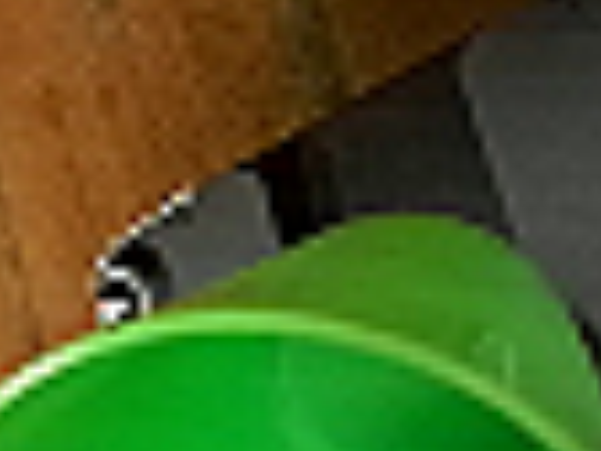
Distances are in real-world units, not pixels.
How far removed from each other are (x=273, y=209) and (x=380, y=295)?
1.902 feet

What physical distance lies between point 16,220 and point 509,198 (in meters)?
0.960

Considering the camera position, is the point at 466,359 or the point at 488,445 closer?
the point at 466,359

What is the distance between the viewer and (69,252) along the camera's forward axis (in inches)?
52.15

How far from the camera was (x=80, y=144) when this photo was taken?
1.280 metres

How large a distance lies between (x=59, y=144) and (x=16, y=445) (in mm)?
1188

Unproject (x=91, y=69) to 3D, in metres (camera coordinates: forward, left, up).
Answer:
(1.242, 0.253, 0.195)

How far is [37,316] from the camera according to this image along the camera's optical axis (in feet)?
4.565

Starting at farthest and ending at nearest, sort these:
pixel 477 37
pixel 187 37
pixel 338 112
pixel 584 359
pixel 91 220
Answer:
pixel 91 220 > pixel 187 37 > pixel 338 112 > pixel 477 37 > pixel 584 359

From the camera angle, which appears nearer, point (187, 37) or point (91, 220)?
point (187, 37)

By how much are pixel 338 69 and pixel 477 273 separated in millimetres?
842

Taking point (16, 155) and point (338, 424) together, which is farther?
point (16, 155)

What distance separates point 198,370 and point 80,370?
0.081 feet

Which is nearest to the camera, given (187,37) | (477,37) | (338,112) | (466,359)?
(466,359)

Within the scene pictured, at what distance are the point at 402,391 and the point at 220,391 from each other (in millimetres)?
32

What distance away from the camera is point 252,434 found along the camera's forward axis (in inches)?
7.13

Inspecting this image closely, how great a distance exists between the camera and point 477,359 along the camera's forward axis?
0.127m

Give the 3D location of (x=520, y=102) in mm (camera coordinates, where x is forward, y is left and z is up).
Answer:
(557, -129, 72)

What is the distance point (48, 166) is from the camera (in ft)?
4.358

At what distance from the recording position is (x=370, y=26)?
95.4 cm

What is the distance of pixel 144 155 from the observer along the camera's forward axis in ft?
3.945

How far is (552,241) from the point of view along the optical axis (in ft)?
1.805

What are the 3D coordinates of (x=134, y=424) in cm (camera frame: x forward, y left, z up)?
(16.7, 2.6, -3.1)
